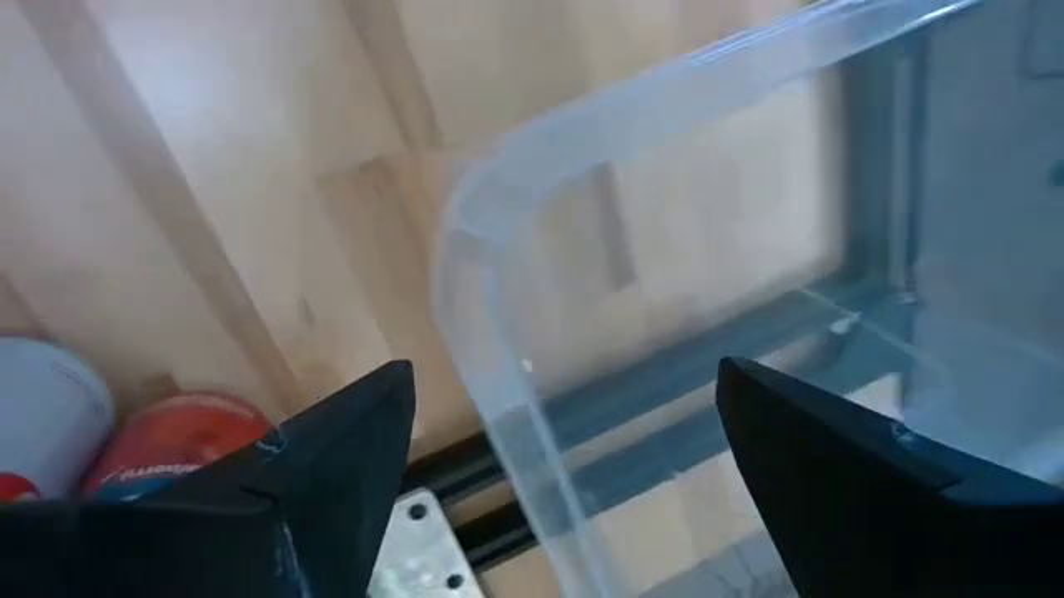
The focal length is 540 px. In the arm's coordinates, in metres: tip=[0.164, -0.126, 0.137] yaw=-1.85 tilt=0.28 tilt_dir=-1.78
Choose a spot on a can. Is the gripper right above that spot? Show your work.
Can: pixel (201, 424)
Spot straight below the gripper: (458, 230)
Gap right in the picture ≈ -0.109 m
Gap up in the picture ≈ -0.065 m
Picture right, in the arm's axes = (cos(yaw), sin(yaw)) = (cos(-1.85), sin(-1.85)) = (-0.276, -0.961)
Picture up, in the arm's axes = (-sin(yaw), cos(yaw)) = (0.961, -0.276)
Move = gap right × picture right + gap up × picture up = -0.109 × (-0.276, -0.961) + (-0.065) × (0.961, -0.276) = (-0.032, 0.123) m
Target = tip + move = (0.164, -0.126) + (-0.032, 0.123) = (0.132, -0.003) m
Distance to move = √((-0.032)² + 0.123²) = 0.127 m
Lined up (within 0.02 m)? 0.127 ≥ 0.02, so no
